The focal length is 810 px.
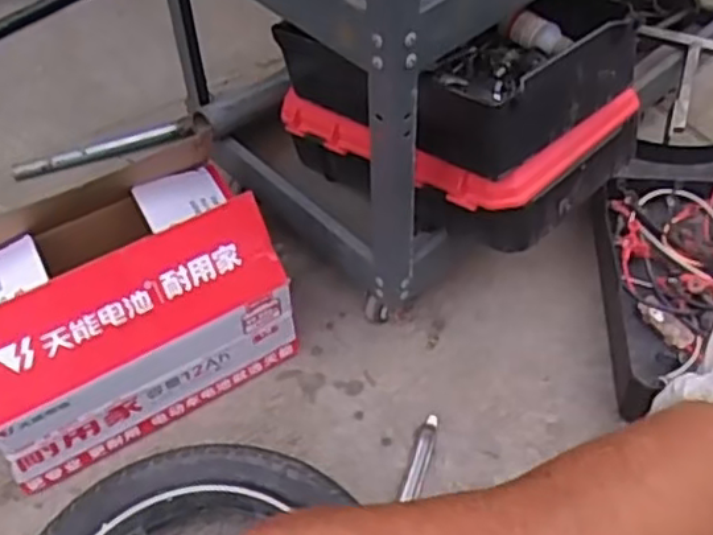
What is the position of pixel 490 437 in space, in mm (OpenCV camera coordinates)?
(142, 179, 880)

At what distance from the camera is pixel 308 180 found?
1.00 m

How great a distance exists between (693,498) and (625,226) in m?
0.83

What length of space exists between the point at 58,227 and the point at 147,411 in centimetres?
22.1

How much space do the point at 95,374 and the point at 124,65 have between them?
2.243ft

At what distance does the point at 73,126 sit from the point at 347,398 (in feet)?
2.16

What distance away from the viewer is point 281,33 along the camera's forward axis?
869 mm

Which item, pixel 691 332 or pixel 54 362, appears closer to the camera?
pixel 54 362

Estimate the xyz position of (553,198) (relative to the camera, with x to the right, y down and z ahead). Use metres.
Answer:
(0.198, -0.070, 0.810)

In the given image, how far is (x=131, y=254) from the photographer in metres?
0.77

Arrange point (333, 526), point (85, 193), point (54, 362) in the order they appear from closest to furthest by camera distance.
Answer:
point (333, 526) < point (54, 362) < point (85, 193)

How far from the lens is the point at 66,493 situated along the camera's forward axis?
33.67 inches

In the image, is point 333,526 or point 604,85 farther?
point 604,85

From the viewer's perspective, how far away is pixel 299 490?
781mm

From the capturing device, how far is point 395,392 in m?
0.92

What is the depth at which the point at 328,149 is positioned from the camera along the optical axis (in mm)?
937

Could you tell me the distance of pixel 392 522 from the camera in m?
0.23

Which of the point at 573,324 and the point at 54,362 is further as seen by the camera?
the point at 573,324

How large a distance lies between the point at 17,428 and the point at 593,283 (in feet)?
2.20

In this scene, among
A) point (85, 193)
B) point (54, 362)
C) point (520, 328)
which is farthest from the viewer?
point (520, 328)

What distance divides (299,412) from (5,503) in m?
0.32

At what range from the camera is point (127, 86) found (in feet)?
4.17

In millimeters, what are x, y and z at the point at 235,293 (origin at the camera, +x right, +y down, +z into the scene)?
(-124, 26, 827)
